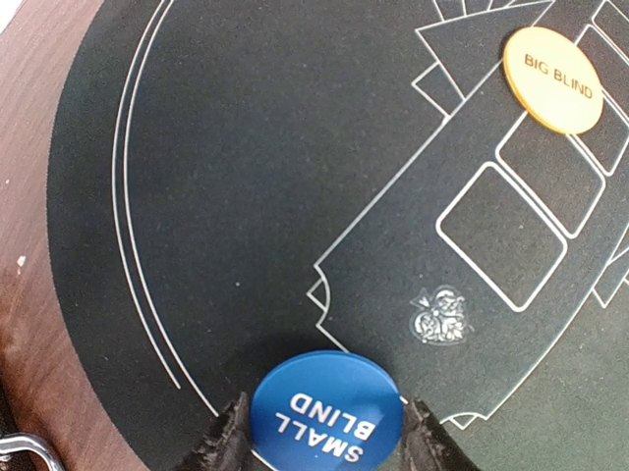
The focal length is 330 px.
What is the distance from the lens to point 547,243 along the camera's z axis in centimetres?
10.2

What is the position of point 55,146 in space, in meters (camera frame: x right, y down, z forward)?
(-0.129, -0.048, 0.118)

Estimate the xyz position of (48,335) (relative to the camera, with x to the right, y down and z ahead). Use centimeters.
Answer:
(-13.4, 4.4, 11.9)

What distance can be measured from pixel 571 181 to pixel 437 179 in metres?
0.057

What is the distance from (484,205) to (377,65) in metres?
0.063

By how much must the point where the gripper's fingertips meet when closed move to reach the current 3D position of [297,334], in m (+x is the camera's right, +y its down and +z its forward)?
(-0.010, -0.023, 0.015)

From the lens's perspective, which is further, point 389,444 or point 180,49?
point 180,49

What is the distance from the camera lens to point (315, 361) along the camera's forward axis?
91 millimetres

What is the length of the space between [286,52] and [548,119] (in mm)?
104

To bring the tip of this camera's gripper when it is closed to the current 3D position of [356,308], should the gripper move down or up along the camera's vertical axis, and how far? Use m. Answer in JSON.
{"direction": "up", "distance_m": 0.032}

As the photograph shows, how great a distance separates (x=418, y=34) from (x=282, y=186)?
0.079 m

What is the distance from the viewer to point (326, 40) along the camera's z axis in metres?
0.109

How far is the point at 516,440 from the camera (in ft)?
0.331

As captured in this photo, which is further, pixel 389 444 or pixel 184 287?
pixel 184 287

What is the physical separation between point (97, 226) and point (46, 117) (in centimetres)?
7.8

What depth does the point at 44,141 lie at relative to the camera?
0.122m

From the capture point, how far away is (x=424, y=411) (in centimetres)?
8.0

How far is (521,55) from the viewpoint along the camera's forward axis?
100mm

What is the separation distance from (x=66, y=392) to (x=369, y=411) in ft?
0.476

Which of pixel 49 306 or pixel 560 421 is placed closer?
pixel 560 421

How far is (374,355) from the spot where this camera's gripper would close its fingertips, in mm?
26

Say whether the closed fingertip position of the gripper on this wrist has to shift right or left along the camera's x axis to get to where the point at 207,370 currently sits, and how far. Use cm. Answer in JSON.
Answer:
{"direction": "left", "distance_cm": 4.3}

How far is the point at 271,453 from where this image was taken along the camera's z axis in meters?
0.088

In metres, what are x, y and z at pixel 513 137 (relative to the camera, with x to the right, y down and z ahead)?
(0.069, -0.039, 0.103)

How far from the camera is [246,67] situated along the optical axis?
111 mm
